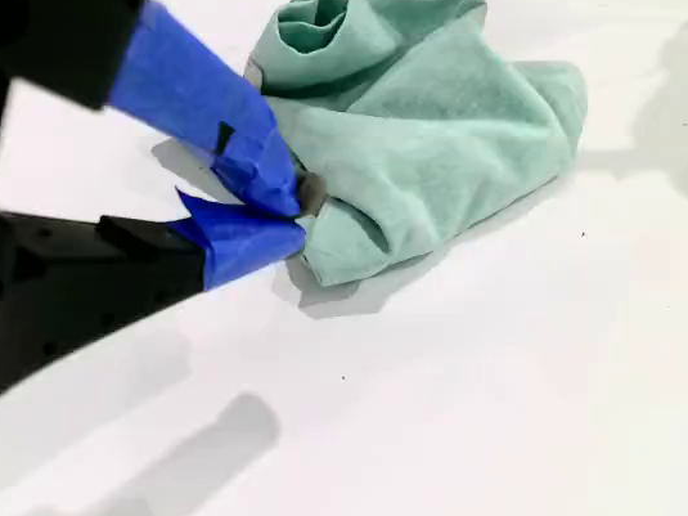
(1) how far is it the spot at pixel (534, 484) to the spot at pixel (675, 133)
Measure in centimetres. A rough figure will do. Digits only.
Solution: 21
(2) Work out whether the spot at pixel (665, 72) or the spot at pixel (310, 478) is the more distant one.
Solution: spot at pixel (665, 72)
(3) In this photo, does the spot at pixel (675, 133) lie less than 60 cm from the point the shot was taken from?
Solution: Yes
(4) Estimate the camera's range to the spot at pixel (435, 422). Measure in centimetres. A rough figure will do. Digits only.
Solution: 15
